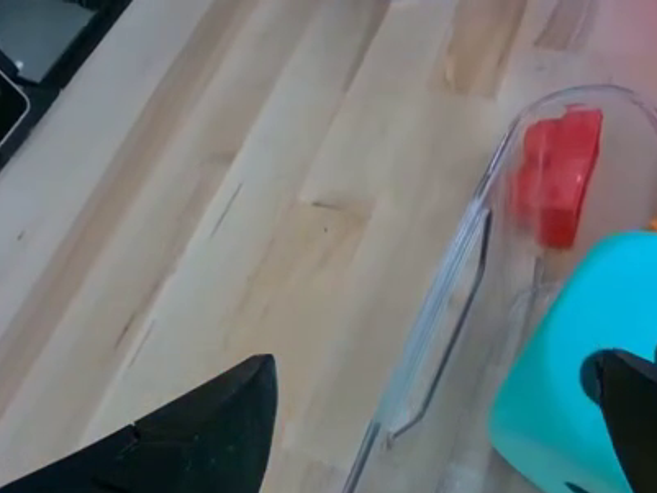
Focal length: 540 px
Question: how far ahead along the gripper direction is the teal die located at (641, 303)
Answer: 4.7 cm

